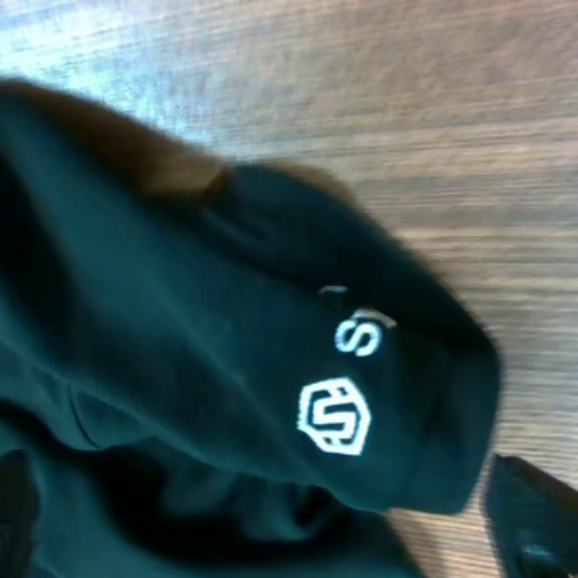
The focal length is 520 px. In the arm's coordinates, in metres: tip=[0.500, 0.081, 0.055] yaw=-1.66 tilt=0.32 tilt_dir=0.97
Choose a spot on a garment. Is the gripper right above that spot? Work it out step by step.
Garment: pixel (232, 370)
Going straight down, the gripper lands at: (300, 415)
Gap right in the picture ≈ -0.017 m
Gap up in the picture ≈ 0.008 m
Picture right, in the arm's axes = (cos(yaw), sin(yaw)) = (cos(-1.66), sin(-1.66)) = (-0.089, -0.996)
Picture up, in the arm's axes = (-sin(yaw), cos(yaw)) = (0.996, -0.089)
Move = gap right × picture right + gap up × picture up = -0.017 × (-0.089, -0.996) + 0.008 × (0.996, -0.089) = (0.009, 0.016) m
Goal = tip + move = (0.500, 0.081) + (0.009, 0.016) = (0.509, 0.097) m
Distance to move = √(0.009² + 0.016²) = 0.018 m
Lined up (within 0.02 m)? 0.018 < 0.02, so yes
